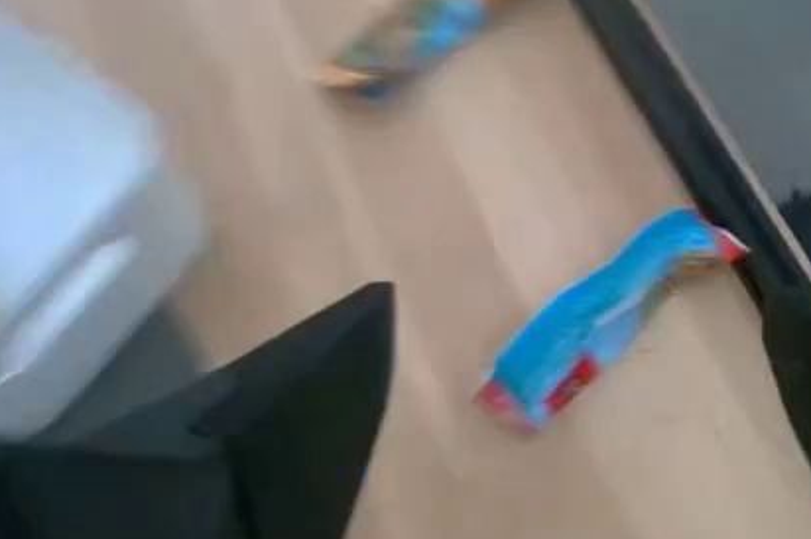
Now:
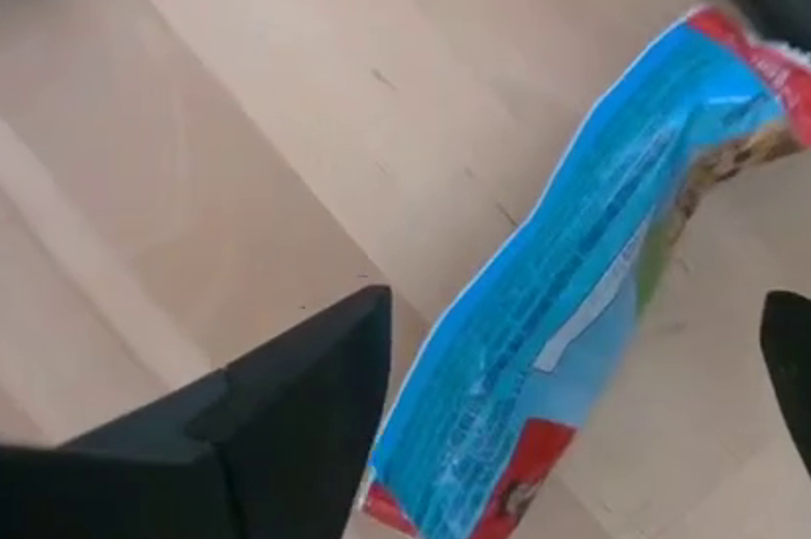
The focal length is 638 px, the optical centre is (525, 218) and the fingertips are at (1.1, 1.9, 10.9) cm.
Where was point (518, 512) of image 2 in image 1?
[570, 395]
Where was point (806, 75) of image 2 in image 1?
[726, 238]
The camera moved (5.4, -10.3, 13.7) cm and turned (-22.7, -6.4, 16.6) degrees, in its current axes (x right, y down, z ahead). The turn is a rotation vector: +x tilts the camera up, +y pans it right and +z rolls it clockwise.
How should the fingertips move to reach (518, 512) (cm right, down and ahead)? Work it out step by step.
In image 1: (570, 395)
Lens distortion: small
Corrected for the turn = (570, 395) rotated by (22.7, 6.4, -16.6) degrees = (652, 111)
Shift in y = 111 − 512 = -401 px
Pixels from centre = 111 − 218 = -107 px
Depth = (focal length × move down − pixels from centre × move ahead) / shift = (638 × (-10.3) − (-107) × 13.7) / (-401) = (-6571.4 − (-1465.9)) / (-401) = -5105.5 / (-401) = 12.7 cm
Right of the camera = (x − centre x) × depth / focal length = (518 − 525) × 12.7 / 638 = -0.1 cm
Down from the camera = (y − centre y) × depth / focal length = (512 − 218) × 12.7 / 638 = 5.9 cm
Offset = (right, down, depth) − fingertips = (-0.1, 5.9, 12.7) − (1.1, 1.9, 10.9) = (-1.2, 4.0, 1.8) cm
Would the fingertips close on that exact spot? no
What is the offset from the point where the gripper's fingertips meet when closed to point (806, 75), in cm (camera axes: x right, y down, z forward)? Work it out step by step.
In image 1: (726, 238)
Lens distortion: small
Corrected for the turn = (726, 238) rotated by (22.7, 6.4, -16.6) degrees = (787, -108)
Shift in y = -108 − 75 = -183 px
Pixels from centre = -108 − 218 = -326 px
Depth = (focal length × move down − pixels from centre × move ahead) / shift = (638 × (-10.3) − (-326) × 13.7) / (-183) = (-6571.4 − (-4466.2)) / (-183) = -2105.2 / (-183) = 11.5 cm
Right of the camera = (x − centre x) × depth / focal length = (806 − 525) × 11.5 / 638 = 5.1 cm
Down from the camera = (y − centre y) × depth / focal length = (75 − 218) × 11.5 / 638 = -2.6 cm
Offset = (right, down, depth) − fingertips = (5.1, -2.6, 11.5) − (1.1, 1.9, 10.9) = (4.0, -4.5, 0.6) cm
Would the fingertips close on that exact spot? no
